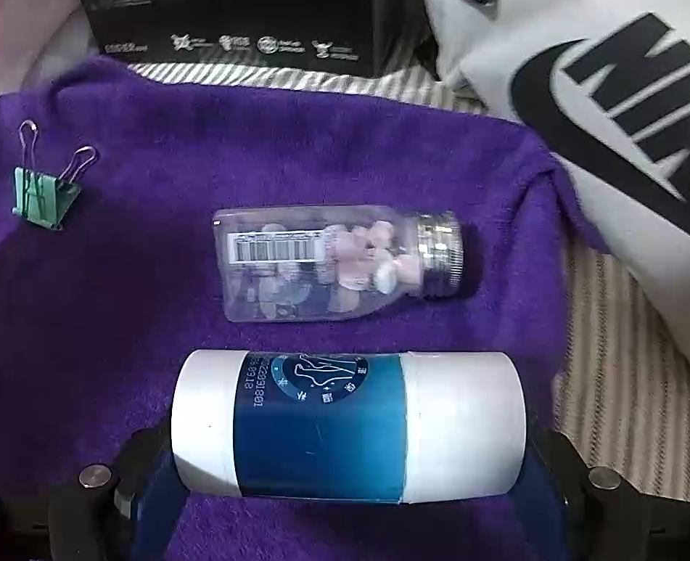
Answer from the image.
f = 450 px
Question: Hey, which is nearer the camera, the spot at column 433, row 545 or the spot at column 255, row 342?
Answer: The spot at column 433, row 545.

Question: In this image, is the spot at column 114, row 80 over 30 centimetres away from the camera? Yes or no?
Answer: No.

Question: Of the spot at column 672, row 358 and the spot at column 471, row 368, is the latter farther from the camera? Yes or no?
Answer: No.

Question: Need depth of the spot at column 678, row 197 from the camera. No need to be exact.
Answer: ~11 centimetres.

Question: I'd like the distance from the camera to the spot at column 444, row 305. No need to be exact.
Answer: ~16 centimetres.

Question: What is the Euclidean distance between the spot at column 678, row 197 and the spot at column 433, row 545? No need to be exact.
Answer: ~13 centimetres.

